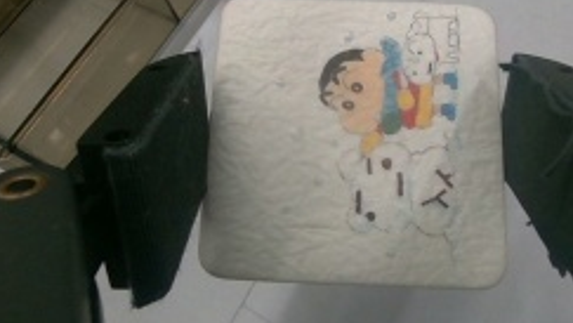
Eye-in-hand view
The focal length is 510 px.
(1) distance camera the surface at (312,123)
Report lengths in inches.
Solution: Its depth is about 3.8 in.
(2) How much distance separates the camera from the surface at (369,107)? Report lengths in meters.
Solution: Maybe 0.096 m.
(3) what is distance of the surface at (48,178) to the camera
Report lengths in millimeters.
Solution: I'd estimate 77 mm.
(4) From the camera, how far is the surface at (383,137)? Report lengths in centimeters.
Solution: Roughly 9.5 cm from the viewpoint.
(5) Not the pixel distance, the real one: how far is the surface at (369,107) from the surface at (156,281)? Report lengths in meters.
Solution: The distance is about 0.048 m.
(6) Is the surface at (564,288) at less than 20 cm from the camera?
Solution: yep
